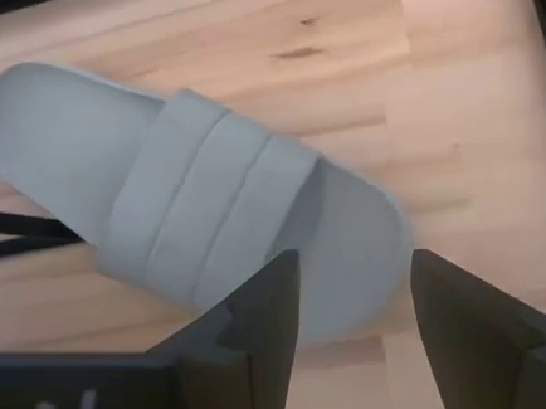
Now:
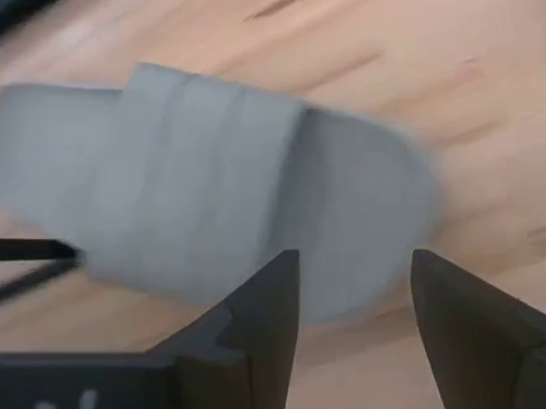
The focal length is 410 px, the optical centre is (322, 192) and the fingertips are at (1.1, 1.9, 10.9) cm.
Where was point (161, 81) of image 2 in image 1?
[199, 111]
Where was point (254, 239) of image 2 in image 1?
[259, 262]
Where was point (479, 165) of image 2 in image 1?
[445, 233]
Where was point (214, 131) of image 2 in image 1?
[235, 164]
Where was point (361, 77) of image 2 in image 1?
[363, 135]
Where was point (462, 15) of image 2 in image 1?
[458, 106]
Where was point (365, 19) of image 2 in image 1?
[378, 86]
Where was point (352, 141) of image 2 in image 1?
[348, 192]
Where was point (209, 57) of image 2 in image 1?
[230, 81]
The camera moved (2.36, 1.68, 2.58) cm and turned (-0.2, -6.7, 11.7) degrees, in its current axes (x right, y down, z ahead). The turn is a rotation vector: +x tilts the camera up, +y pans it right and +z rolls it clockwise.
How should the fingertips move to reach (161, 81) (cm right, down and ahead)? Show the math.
Match in image 1: (199, 111)
Lens distortion: small
Without the rotation = (199, 111) rotated by (0.2, 6.7, -11.7) degrees = (236, 133)
Parallax in x = 236 - 161 = 75 px
Pixels from centre = 236 - 322 = -86 px
Depth = (focal length · move right - pixels from centre · move ahead) / parallax = (410 · 2.36 - (-86) · 2.58) / 75 = (967.6 - (-221.88)) / 75 = 1189.48 / 75 = 15.9 cm
Right of the camera = (x - centre x) · depth / focal length = (161 - 322) · 15.9 / 410 = -6.2 cm
Down from the camera = (y - centre y) · depth / focal length = (81 - 192) · 15.9 / 410 = -4.3 cm
From the fingertips = (right, down, depth) - fingertips = (-6.2, -4.3, 15.9) - (1.1, 1.9, 10.9) = (-7.3, -6.2, 5.0) cm
Between the fingers? no
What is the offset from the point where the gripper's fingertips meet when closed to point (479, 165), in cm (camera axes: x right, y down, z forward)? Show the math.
Match in image 1: (445, 233)
Lens distortion: small
Without the rotation = (445, 233) rotated by (0.2, 6.7, -11.7) degrees = (505, 201)
Parallax in y = 201 - 165 = 36 px
Pixels from centre = 201 - 192 = 9 px
Depth = (focal length · move down - pixels from centre · move ahead) / parallax = (410 · 1.68 - 9 · 2.58) / 36 = (688.8 - 23.22) / 36 = 665.58 / 36 = 18.5 cm
Right of the camera = (x - centre x) · depth / focal length = (479 - 322) · 18.5 / 410 = 7.1 cm
Down from the camera = (y - centre y) · depth / focal length = (165 - 192) · 18.5 / 410 = -1.2 cm
From the fingertips = (right, down, depth) - fingertips = (7.1, -1.2, 18.5) - (1.1, 1.9, 10.9) = (6.0, -3.1, 7.6) cm
Between the fingers? no
